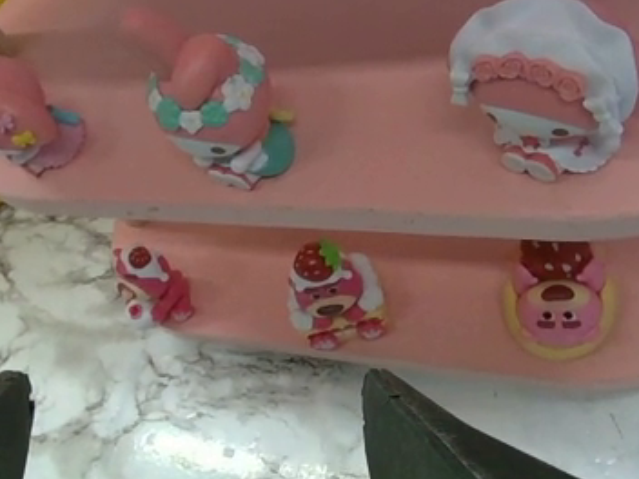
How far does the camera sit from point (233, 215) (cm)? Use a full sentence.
From where the picture was taken, point (233, 215) is about 28.4 centimeters away.
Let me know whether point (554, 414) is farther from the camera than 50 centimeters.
No
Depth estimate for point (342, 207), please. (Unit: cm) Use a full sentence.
The scene depth at point (342, 207) is 26.3 centimeters.
